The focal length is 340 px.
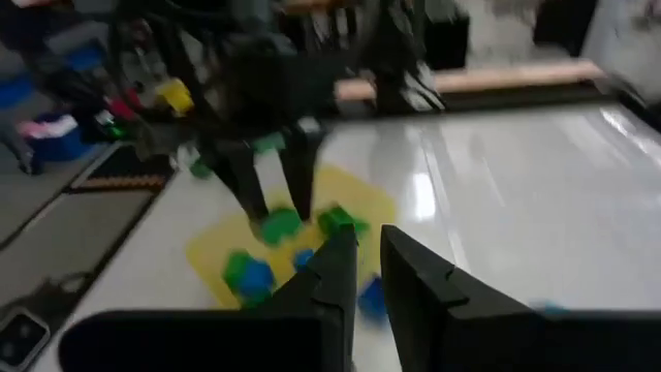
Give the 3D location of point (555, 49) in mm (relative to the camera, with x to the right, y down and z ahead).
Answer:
(1488, -913, 2218)

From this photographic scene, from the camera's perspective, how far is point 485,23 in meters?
2.845

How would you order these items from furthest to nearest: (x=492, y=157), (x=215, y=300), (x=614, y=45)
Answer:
(x=614, y=45) > (x=492, y=157) > (x=215, y=300)

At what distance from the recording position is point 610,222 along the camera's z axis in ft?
1.180

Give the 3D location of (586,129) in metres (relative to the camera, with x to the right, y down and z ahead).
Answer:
(0.377, -0.084, 0.494)

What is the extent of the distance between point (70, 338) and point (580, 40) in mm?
2721

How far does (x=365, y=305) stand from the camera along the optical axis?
301mm

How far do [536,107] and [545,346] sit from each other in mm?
631

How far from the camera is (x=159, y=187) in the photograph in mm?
529

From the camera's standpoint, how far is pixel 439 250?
36.1 cm

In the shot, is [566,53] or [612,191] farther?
[566,53]

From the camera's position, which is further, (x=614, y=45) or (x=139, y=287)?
(x=614, y=45)

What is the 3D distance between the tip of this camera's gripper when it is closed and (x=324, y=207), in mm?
299

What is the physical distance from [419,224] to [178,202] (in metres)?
0.342

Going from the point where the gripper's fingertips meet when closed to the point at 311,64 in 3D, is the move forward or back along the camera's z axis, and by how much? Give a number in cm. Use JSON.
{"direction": "forward", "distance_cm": 10.2}

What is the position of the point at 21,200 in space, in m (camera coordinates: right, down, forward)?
(-1.731, 0.081, 1.862)

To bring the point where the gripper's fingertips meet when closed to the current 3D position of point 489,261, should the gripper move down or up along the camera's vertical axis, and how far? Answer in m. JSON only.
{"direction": "down", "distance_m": 0.058}

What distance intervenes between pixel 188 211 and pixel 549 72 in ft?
2.243

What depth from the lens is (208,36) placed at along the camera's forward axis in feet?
0.793

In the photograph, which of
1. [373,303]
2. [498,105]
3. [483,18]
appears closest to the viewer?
[373,303]

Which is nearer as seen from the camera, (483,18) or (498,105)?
(498,105)

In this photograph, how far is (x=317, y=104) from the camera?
0.224 m

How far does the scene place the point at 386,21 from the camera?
49.5 centimetres

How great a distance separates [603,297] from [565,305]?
37 mm

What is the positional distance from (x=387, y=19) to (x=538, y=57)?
2269mm

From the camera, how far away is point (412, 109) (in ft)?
1.926

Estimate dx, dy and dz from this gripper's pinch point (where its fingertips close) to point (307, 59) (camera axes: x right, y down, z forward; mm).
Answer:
(-25, -97, 99)
